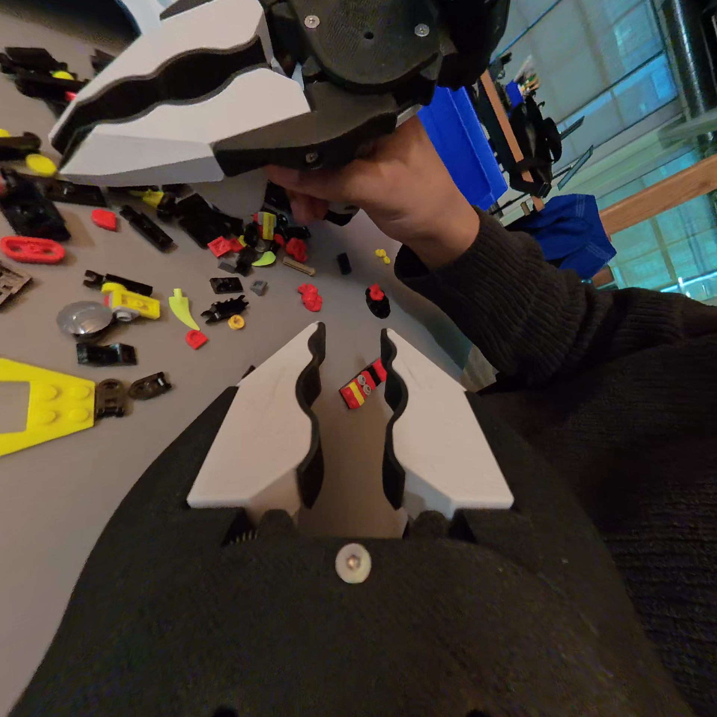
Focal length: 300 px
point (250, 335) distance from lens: 16.9 centimetres
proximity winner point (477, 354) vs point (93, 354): point (93, 354)
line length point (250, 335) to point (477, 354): 37.9 centimetres
